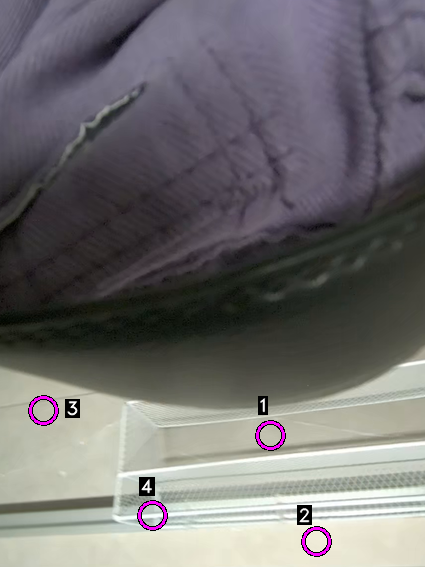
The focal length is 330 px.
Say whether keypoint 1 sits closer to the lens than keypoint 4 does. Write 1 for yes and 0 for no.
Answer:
0
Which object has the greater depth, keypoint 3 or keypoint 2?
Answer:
keypoint 3
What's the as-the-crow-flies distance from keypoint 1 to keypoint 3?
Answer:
36.7 centimeters
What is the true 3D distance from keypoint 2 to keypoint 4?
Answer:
17.8 centimeters
